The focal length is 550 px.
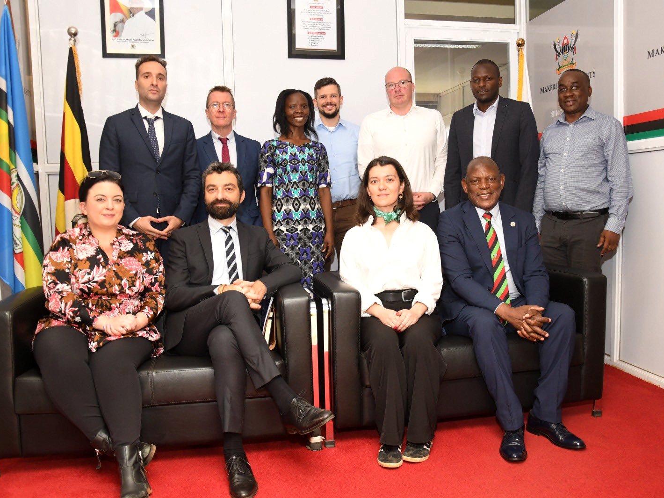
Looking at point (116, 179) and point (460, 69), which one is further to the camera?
point (460, 69)

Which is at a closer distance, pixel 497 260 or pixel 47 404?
pixel 47 404

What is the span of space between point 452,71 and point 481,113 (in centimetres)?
117

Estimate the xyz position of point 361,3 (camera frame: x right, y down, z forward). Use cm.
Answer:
(24, -197, 443)

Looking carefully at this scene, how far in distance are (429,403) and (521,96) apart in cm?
285

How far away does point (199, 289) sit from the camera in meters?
2.57

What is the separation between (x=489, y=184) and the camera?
2.86 meters

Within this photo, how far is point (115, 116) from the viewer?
3221 mm

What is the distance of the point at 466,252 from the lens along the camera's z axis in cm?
286

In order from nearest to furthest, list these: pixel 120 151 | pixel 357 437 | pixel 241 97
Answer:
pixel 357 437, pixel 120 151, pixel 241 97

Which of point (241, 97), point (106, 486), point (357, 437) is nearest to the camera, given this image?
point (106, 486)

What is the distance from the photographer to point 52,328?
2280 millimetres

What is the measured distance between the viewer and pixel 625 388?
320cm

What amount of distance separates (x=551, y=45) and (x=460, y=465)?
11.1 feet

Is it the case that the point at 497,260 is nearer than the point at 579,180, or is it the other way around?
the point at 497,260

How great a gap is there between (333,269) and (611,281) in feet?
6.47

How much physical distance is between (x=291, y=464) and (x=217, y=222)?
120 cm

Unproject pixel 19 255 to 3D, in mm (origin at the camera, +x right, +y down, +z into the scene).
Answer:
(-1676, 33, 2948)

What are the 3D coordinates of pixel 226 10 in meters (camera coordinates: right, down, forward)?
(-0.80, -1.80, 4.17)

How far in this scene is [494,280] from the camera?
2832 mm

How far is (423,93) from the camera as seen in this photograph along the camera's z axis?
15.4ft

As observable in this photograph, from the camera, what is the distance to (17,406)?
2232mm

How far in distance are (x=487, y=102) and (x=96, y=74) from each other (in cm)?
280
